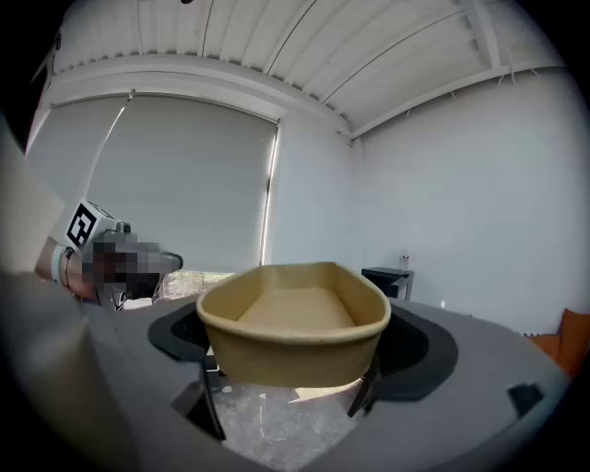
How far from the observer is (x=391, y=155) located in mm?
1272

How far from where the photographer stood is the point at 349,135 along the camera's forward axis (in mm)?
1607

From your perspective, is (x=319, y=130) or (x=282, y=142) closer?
(x=282, y=142)

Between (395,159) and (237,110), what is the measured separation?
5.872ft

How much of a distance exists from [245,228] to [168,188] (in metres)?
0.75

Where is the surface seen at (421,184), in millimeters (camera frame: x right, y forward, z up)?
(1186, 1010, 449)

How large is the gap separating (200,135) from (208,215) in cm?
77.1

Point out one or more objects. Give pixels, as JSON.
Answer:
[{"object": "container", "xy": [296, 323]}]

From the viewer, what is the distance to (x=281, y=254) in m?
1.13

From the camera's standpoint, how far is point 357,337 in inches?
1.70

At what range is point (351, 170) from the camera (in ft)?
5.48

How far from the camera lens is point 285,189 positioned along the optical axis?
3.829 feet

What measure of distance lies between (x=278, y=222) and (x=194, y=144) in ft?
3.46

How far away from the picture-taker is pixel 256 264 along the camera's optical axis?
1253mm

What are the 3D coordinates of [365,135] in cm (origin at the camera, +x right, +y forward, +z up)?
(95.6, 156.6, 133.6)

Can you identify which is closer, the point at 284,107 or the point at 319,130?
the point at 284,107

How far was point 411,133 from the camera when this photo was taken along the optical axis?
3.425 ft

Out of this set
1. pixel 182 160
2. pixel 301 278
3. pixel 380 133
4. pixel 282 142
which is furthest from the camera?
pixel 380 133
